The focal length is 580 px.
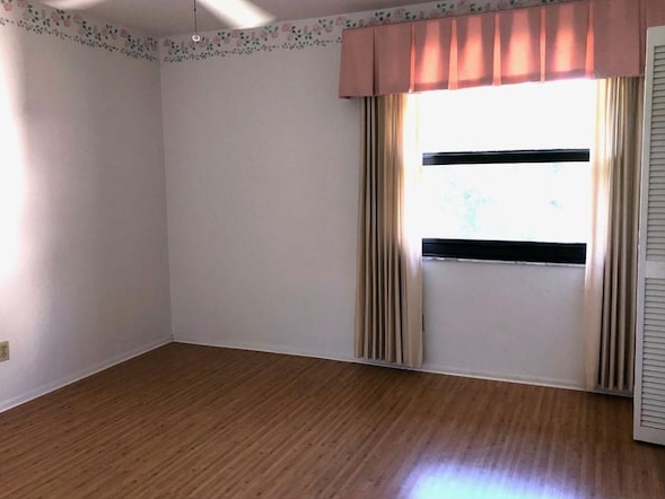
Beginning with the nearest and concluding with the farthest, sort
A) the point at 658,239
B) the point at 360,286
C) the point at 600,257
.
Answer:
1. the point at 658,239
2. the point at 600,257
3. the point at 360,286

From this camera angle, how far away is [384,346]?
403 centimetres

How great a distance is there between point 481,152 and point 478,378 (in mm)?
1488

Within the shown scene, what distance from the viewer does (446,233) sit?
3.94 metres

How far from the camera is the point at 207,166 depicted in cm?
459

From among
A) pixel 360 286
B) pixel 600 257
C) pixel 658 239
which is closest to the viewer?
pixel 658 239

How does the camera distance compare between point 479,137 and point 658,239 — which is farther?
point 479,137

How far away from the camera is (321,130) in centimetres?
414

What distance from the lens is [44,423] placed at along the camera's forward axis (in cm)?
330

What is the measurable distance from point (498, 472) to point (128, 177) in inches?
128

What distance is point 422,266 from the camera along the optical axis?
3936mm

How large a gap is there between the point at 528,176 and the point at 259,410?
2211mm

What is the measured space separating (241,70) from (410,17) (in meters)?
1.34

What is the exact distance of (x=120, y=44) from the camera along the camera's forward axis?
4244 millimetres

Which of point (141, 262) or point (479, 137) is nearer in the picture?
point (479, 137)

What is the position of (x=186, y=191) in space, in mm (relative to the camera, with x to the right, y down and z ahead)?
(-1172, -468, 4692)

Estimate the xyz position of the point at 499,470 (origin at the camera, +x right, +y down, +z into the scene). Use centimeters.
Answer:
(78, 103, 270)

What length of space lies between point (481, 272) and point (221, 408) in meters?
1.84

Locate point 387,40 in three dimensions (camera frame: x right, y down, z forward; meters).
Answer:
(0.36, -1.34, 3.71)

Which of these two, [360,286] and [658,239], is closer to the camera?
[658,239]

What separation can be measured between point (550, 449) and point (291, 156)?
2.58 m

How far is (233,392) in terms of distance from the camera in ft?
12.2

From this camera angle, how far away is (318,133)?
4.15m
